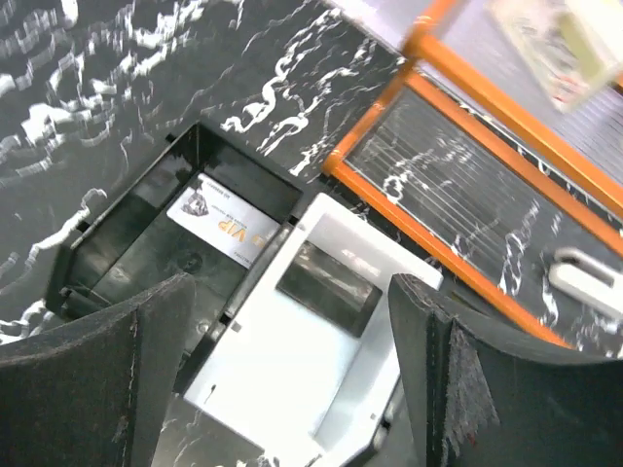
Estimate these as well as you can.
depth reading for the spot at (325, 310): 352 mm.
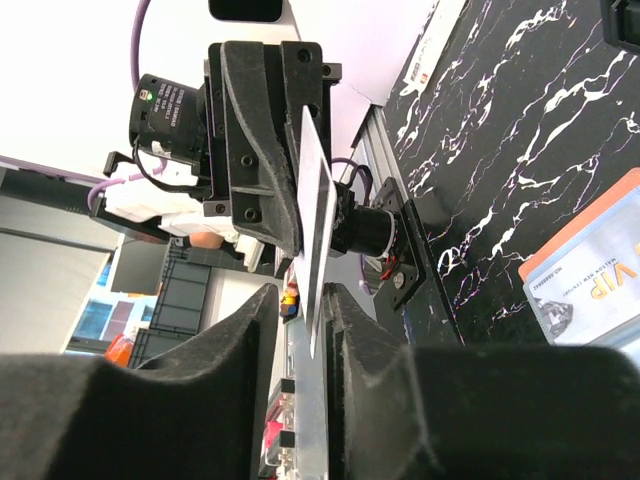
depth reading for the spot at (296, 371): 828 mm.
